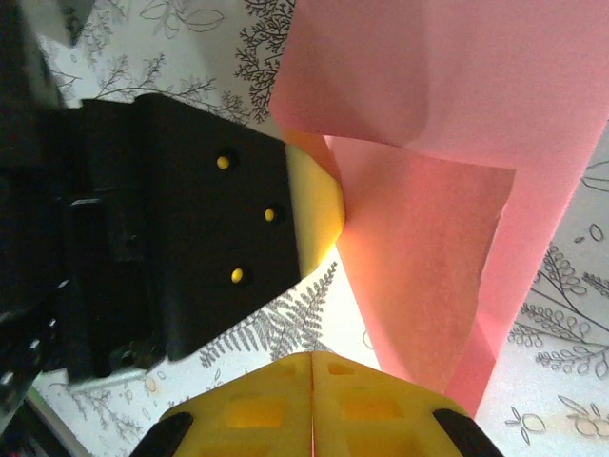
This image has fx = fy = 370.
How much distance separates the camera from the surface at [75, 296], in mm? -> roughly 75 millimeters
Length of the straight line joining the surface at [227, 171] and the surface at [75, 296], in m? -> roughly 0.040 meters
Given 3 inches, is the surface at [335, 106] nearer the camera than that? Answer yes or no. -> no
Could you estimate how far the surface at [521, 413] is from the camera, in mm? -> roughly 111 millimeters
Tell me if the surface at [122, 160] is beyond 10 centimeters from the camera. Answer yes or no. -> no
